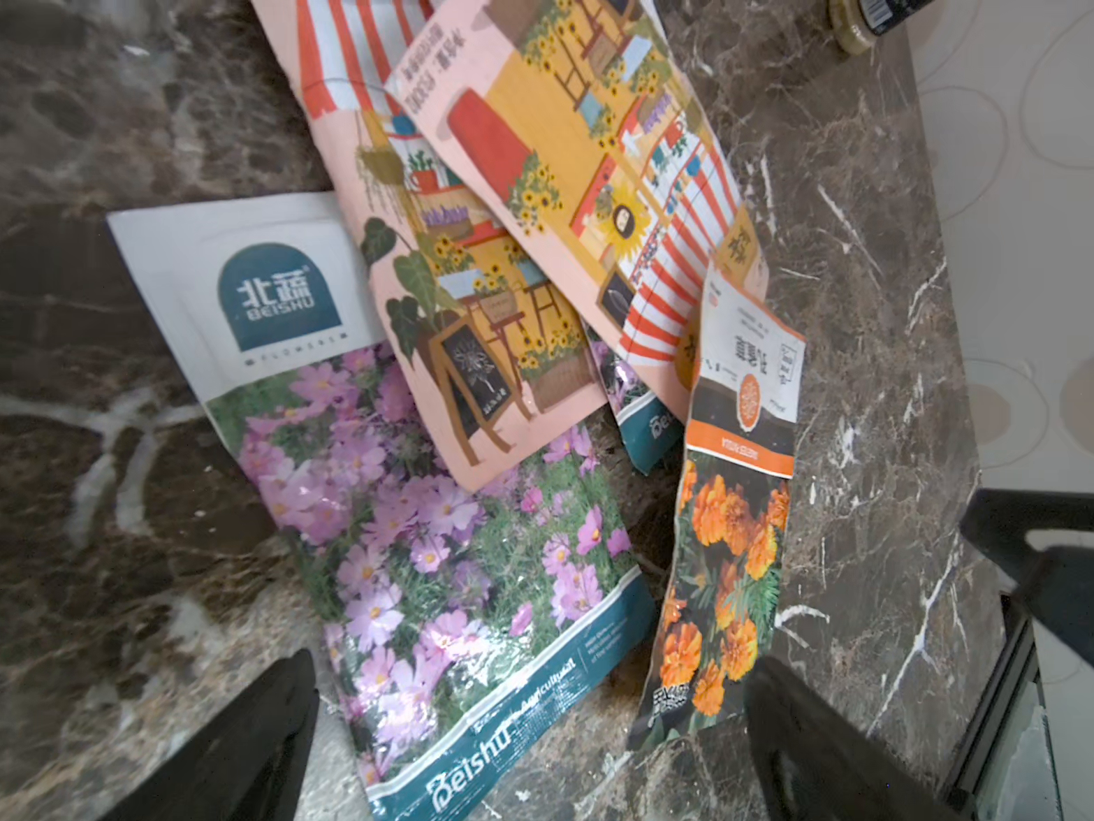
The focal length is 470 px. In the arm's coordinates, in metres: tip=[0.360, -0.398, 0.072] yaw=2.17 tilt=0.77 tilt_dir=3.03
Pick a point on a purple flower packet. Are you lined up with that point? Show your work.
Purple flower packet: pixel (424, 553)
Where the gripper would land if lowered straight down: (434, 618)
Offset right in the image ≈ -0.003 m
Offset up in the image ≈ 0.018 m
Image right, in the arm's axes = (cos(yaw), sin(yaw)) = (cos(2.17), sin(2.17)) = (-0.564, 0.826)
Image up, in the arm's axes = (-sin(yaw), cos(yaw)) = (-0.826, -0.564)
Move = offset right × image right + offset up × image up = -0.003 × (-0.564, 0.826) + 0.018 × (-0.826, -0.564) = (-0.013, -0.013) m
Target = tip + move = (0.360, -0.398) + (-0.013, -0.013) = (0.347, -0.411) m
Length of the move = √((-0.013)² + (-0.013)²) = 0.018 m
Lined up (within 0.02 m)? 0.018 < 0.02, so yes
